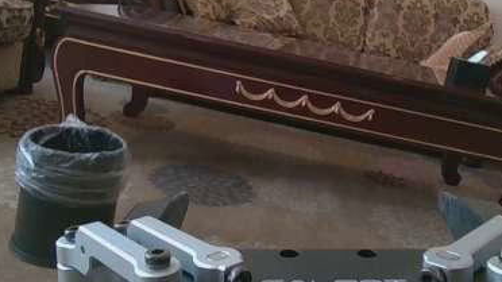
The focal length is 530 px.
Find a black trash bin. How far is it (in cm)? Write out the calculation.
Pixel: (72, 165)
Opposite edges: (19, 190), (116, 197)
Size in the image = √((116 - 19)² + (197 - 190)²) = 97 px
True size ≈ 20.1 cm
Depth = focal length · true size / size in the image = 530 · 20.1 / 97 = 109.8 cm
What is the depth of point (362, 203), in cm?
196.8
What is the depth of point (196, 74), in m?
1.719
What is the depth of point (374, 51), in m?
3.334
